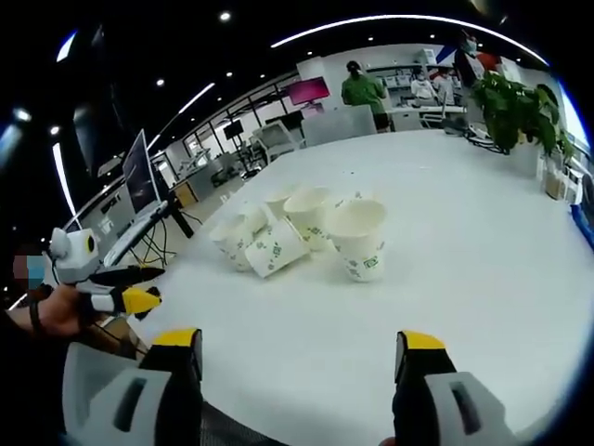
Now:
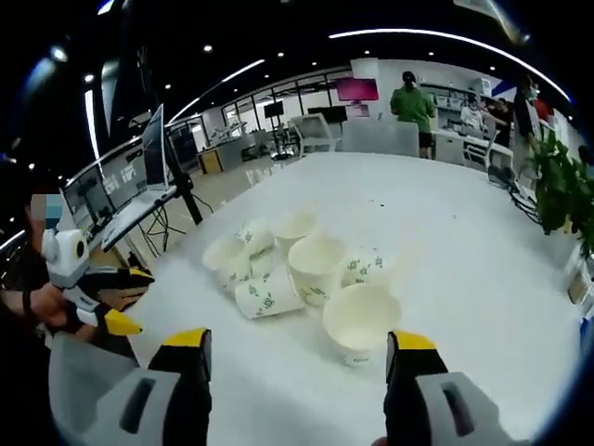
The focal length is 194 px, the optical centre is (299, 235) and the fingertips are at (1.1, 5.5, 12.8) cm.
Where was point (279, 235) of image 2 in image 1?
[272, 201]
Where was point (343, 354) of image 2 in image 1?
[353, 261]
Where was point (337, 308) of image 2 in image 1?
[340, 220]
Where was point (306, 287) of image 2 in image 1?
[305, 229]
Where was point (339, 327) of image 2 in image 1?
[344, 236]
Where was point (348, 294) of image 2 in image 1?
[346, 206]
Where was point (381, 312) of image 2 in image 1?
[376, 215]
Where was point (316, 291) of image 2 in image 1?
[313, 231]
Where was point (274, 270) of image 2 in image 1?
[275, 226]
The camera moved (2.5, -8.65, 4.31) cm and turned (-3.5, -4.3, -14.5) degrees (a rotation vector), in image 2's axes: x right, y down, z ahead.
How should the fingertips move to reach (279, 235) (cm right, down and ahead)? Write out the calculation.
In image 1: (272, 201)
Lens distortion: small
Corrected for the turn = (272, 201) rotated by (3.5, 4.3, 14.5) degrees = (297, 185)
Parallax in y = 185 - 235 = -50 px
Pixels from centre = 185 - 235 = -50 px
Depth = (focal length × move down - pixels from centre × move ahead) / parallax = (194 × (-8.65) - (-50) × 4.31) / (-50) = (-1678.1 - (-215.5)) / (-50) = -1462.6 / (-50) = 29.3 cm
Right of the camera = (x - centre x) × depth / focal length = (279 - 299) × 29.3 / 194 = -3.0 cm
Down from the camera = (y - centre y) × depth / focal length = (235 - 235) × 29.3 / 194 = 0.0 cm
From the fingertips = (right, down, depth) - fingertips = (-3.0, 0.0, 29.3) - (1.1, 5.5, 12.8) = (-4.1, -5.5, 16.5) cm
Between the fingers? no
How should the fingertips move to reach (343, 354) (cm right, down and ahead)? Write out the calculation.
In image 1: (353, 261)
Lens distortion: too large to triangulate
Depth ≈ 16.3 cm
Right of the camera ≈ 4.4 cm
Down from the camera ≈ 11.8 cm
From the fingertips = (right, down, depth) - fingertips = (4.4, 11.8, 16.3) - (1.1, 5.5, 12.8) = (3.3, 6.3, 3.5) cm
Between the fingers? no
